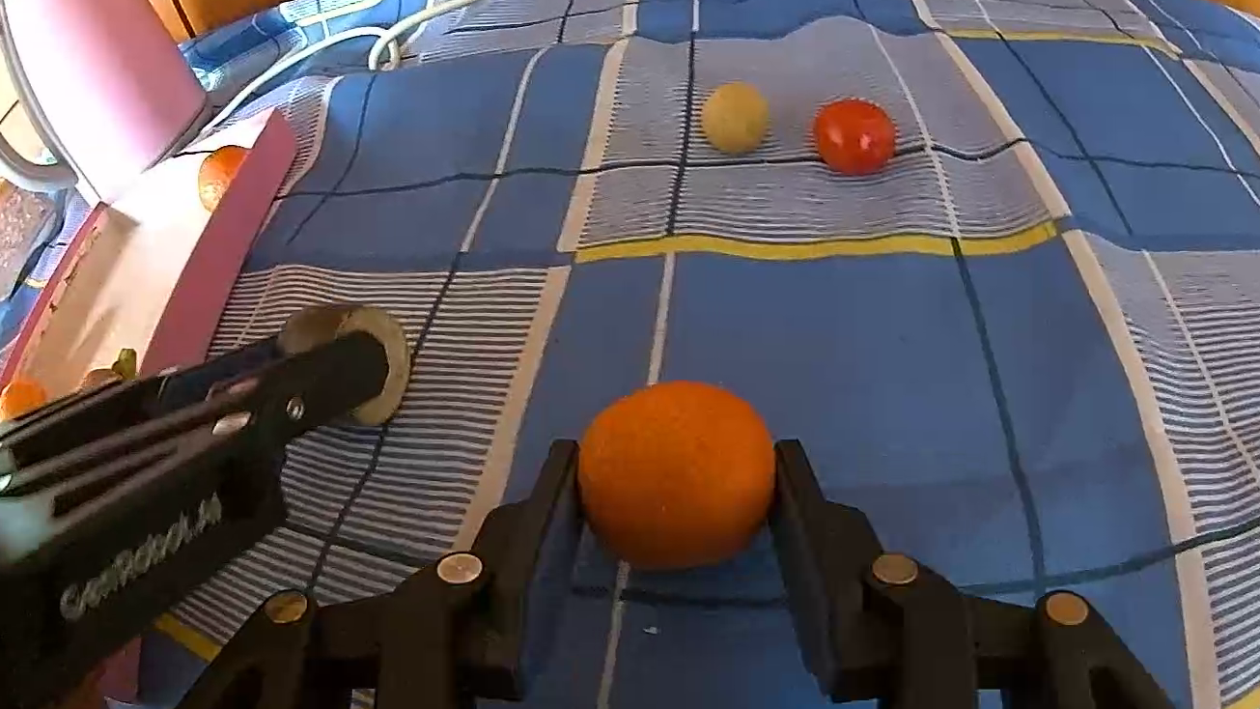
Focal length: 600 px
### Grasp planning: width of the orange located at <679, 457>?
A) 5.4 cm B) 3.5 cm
B)

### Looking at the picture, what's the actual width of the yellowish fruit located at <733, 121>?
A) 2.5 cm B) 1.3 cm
A)

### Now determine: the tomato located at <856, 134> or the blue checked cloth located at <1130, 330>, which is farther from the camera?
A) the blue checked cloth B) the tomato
B)

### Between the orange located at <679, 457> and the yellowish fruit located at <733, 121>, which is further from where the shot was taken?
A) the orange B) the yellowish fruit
B)

